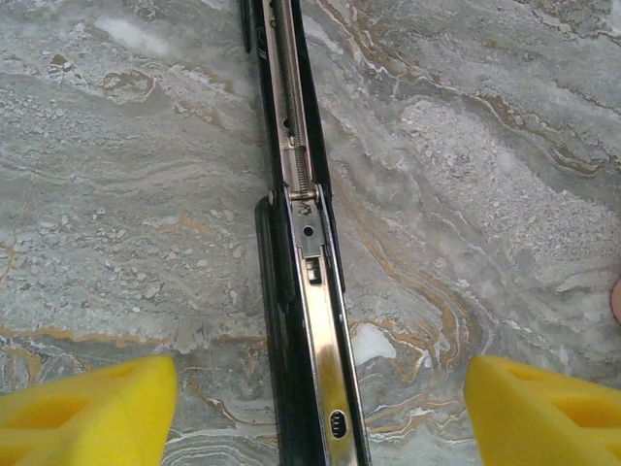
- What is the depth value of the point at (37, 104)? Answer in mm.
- about 160 mm
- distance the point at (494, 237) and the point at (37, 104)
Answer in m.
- about 0.223 m
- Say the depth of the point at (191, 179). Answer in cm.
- about 16.9 cm
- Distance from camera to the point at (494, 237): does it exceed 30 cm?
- no
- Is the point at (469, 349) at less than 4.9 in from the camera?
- no
